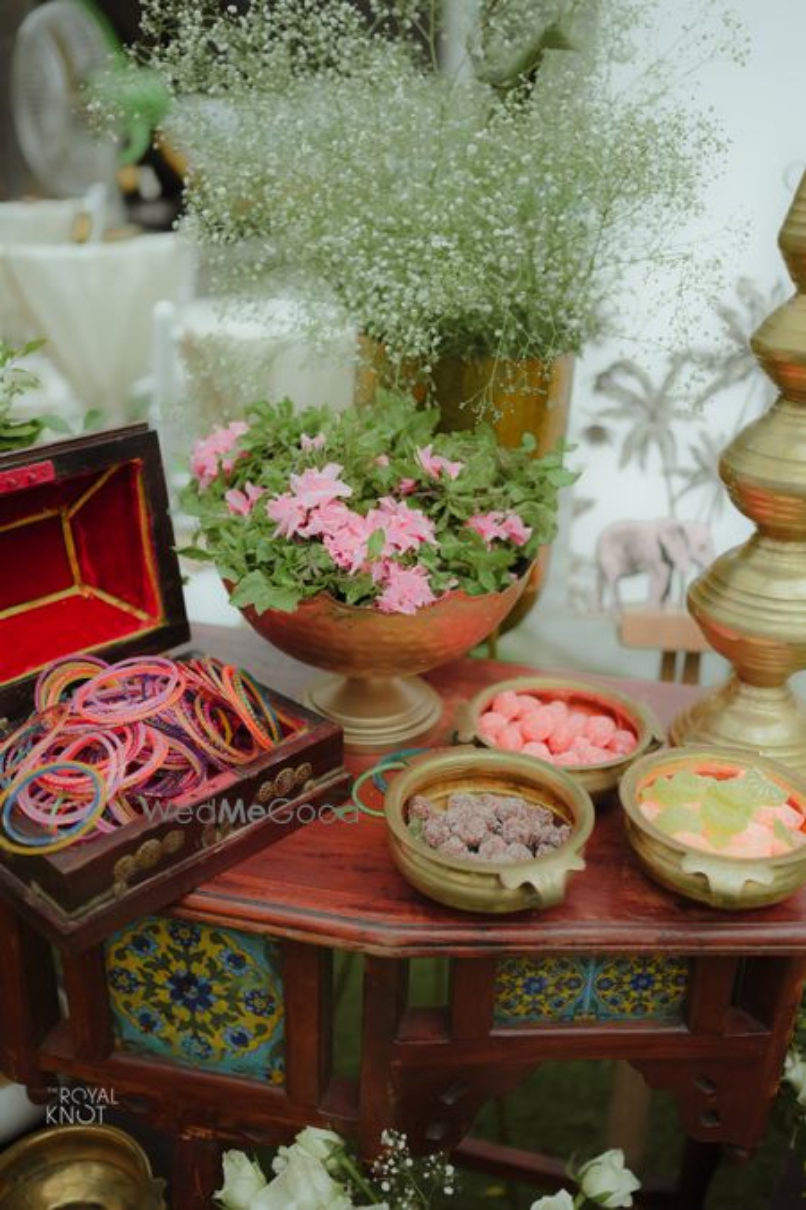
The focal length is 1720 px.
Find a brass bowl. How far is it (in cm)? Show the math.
Pixel: (382, 659)
Opposite edges: (264, 638), (507, 613)
Apparent size = sqrt((507 - 264)^2 + (638 - 613)^2) = 244 px
Physical size ≈ 17.5 cm
Depth = focal length * physical size / apparent size = 1720 * 17.5 / 244 = 123.4 cm
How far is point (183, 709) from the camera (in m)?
1.19
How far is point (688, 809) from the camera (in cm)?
113.4
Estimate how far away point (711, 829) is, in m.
1.12
